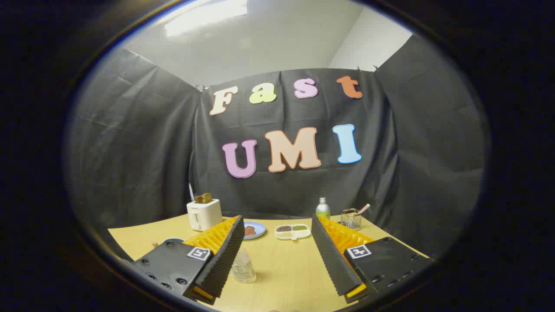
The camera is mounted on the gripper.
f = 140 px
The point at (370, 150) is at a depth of 0.743 metres.
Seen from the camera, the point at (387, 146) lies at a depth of 0.708 metres.
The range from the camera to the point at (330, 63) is 1.170 metres.
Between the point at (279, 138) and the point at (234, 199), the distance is 0.567 metres.
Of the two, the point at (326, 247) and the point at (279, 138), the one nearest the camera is the point at (326, 247).
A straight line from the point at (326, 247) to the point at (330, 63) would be 1.823 metres long.
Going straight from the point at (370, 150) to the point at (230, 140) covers 0.963 metres.
